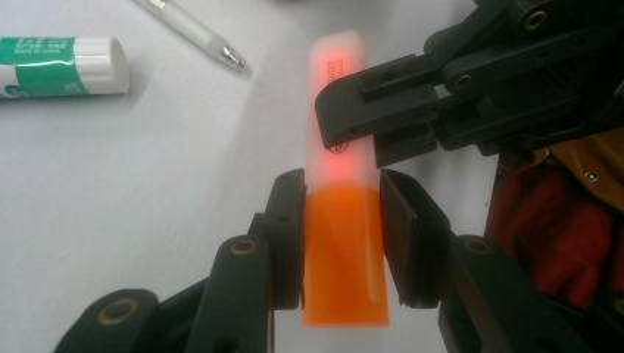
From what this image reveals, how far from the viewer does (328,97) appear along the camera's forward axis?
9.2 centimetres

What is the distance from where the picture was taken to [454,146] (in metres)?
0.13

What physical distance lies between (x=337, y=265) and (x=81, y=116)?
5.74 inches

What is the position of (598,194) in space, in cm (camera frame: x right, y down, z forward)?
(24.7, 1.6, 27.3)

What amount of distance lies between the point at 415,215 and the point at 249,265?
3.9 centimetres

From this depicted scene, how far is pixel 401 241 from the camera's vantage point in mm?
78

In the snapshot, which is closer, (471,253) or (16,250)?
(471,253)

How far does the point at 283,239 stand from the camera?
0.242 feet

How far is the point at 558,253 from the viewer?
25.6 cm

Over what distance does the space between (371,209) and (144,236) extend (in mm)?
108

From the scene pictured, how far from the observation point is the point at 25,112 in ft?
0.48

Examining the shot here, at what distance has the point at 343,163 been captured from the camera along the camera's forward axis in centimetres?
9.1

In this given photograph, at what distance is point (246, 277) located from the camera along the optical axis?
0.06 m

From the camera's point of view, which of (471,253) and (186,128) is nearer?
(471,253)

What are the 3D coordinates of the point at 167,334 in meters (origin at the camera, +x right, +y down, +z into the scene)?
(-0.028, 0.030, 0.061)

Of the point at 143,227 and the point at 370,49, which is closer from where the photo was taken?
the point at 143,227

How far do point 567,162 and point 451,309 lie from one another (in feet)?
0.97
